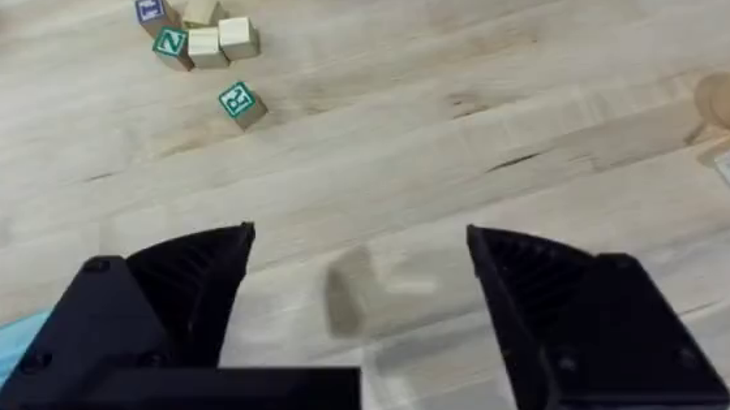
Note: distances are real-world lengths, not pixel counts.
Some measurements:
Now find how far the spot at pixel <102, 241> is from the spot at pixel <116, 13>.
~25.2 cm

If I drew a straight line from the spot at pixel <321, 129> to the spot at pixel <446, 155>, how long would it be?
~12.5 cm

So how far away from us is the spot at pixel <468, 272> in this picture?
~43.6 cm

